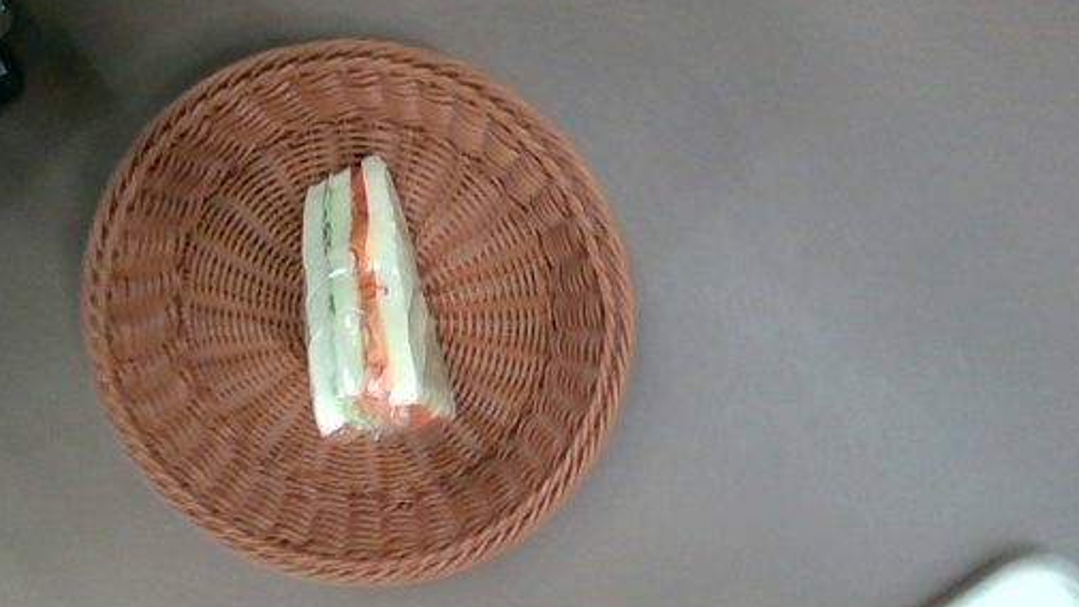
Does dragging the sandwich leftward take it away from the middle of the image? yes
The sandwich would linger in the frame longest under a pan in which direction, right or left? left
